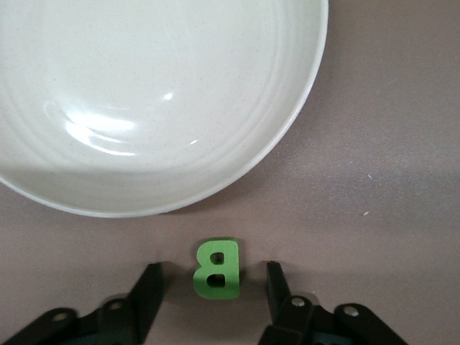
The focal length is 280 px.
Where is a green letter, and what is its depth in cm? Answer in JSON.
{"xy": [216, 278], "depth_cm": 15.4}
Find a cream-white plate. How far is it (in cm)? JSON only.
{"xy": [141, 104], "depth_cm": 15.6}
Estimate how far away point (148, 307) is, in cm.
13.1
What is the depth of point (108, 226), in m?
0.157
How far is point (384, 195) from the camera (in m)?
0.152
